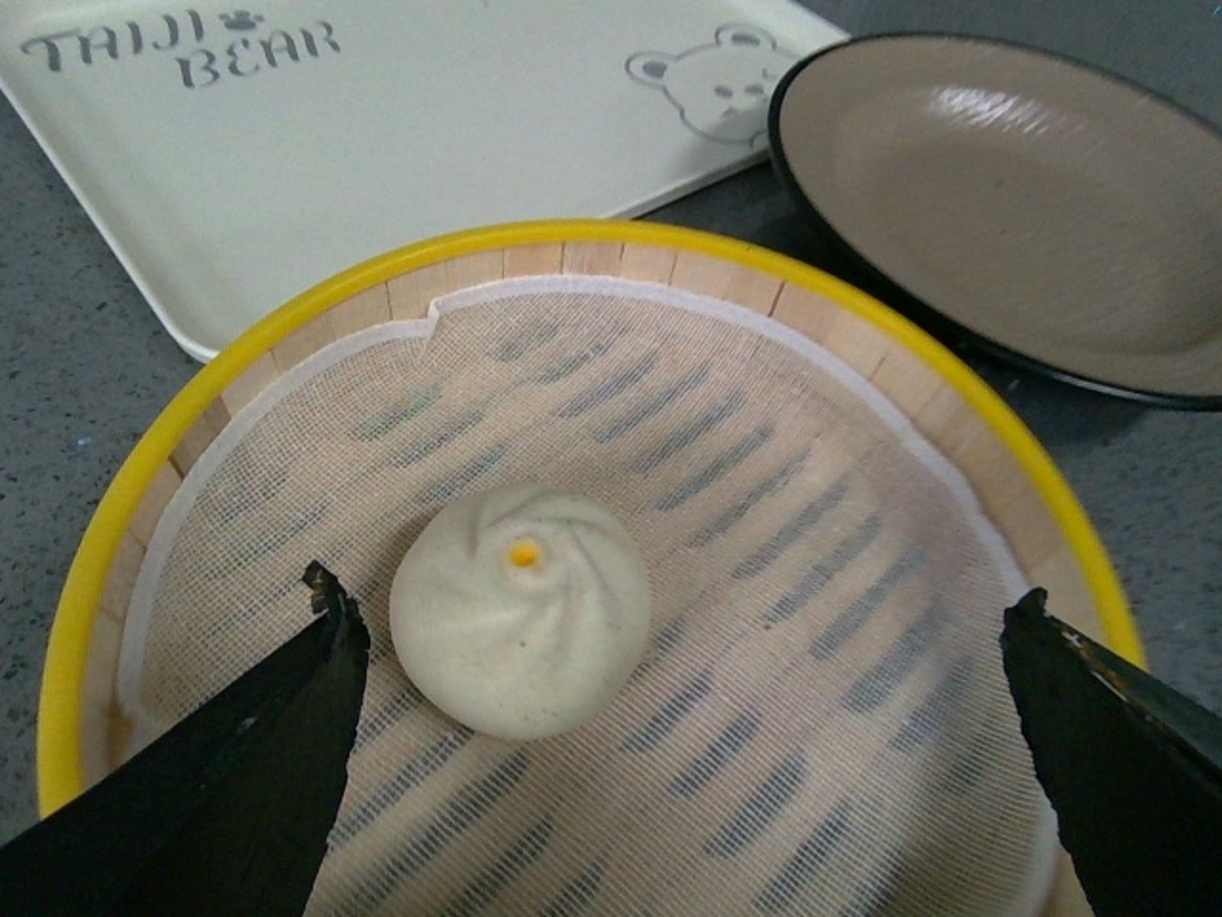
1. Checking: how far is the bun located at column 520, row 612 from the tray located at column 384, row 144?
26.3 centimeters.
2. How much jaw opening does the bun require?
5.4 centimeters.
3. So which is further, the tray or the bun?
The tray.
